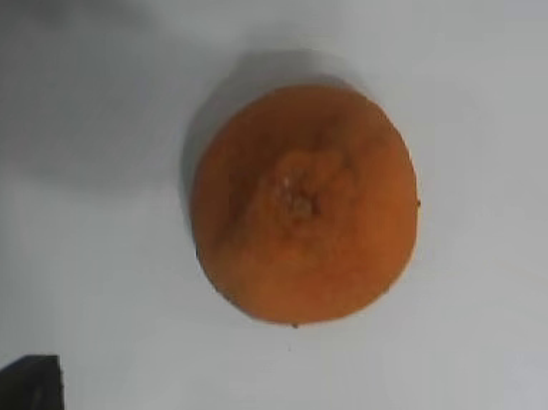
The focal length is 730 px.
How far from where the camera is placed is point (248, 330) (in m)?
0.24

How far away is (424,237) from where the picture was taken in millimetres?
225

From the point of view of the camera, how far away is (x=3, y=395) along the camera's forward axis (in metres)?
0.10

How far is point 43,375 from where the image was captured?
0.11 m

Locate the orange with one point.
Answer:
[304,200]

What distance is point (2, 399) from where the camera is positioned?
0.10m

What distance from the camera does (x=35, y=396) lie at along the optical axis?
0.361 ft

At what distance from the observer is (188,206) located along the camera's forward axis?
23.5 cm
